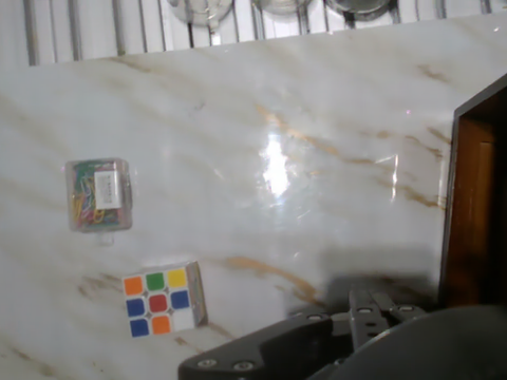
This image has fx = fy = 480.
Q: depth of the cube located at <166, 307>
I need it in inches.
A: 16.1 inches
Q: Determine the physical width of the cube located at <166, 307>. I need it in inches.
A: 2.7 inches
